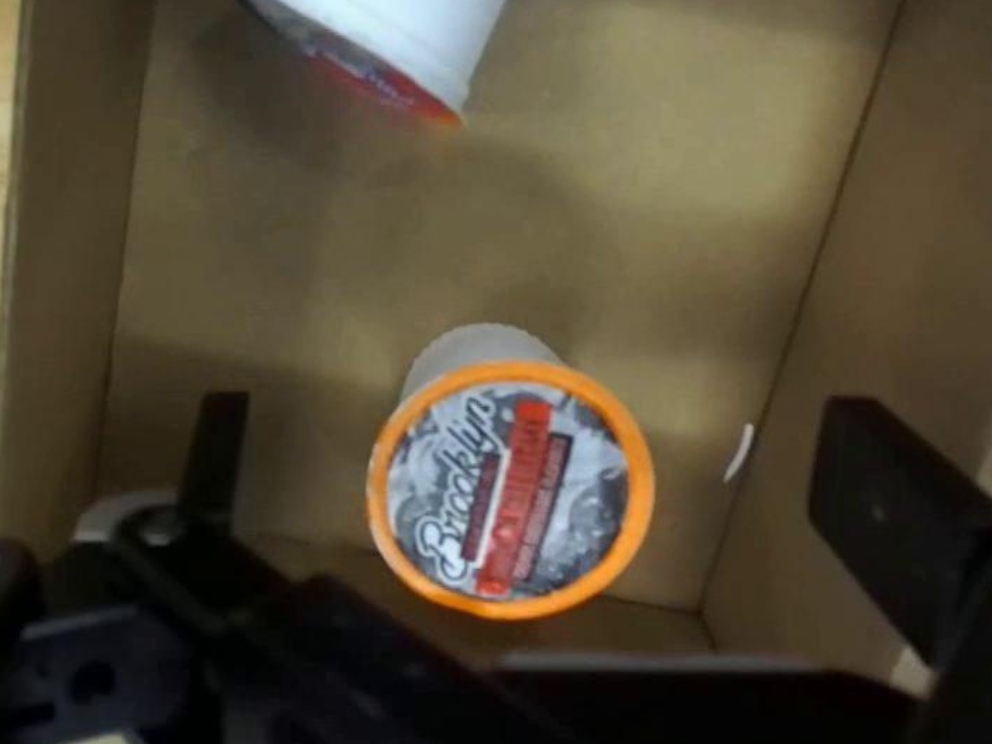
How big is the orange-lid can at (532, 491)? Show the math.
True span ≈ 5.0 cm
Edge pixels: (387, 423), (641, 542)
Span in pixels = √((641 - 387)² + (542 - 423)²) = 280 px
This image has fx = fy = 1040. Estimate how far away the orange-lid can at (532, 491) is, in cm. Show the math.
Depth = focal length × true span / span in pixels = 1040 × 5.0 / 280 = 18.6 cm
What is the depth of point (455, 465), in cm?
18.1
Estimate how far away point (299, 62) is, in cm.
20.7
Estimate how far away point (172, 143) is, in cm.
21.3
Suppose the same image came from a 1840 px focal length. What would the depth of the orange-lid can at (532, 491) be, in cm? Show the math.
Depth = focal length × true span / span in pixels = 1840 × 5.0 / 280 = 32.9 cm
